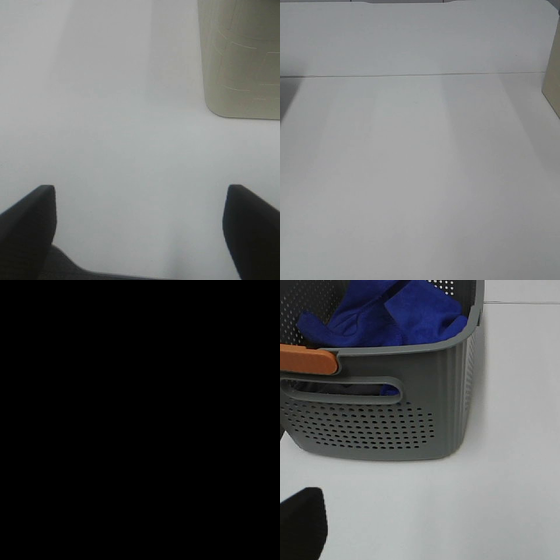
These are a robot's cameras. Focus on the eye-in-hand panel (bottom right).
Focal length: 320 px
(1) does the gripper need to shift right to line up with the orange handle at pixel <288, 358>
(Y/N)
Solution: N
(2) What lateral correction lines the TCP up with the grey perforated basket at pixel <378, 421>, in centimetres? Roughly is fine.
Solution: Left 8 centimetres
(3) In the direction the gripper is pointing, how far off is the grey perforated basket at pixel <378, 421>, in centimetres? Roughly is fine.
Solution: 23 centimetres
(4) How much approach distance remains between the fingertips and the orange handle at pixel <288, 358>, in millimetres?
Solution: 183 millimetres
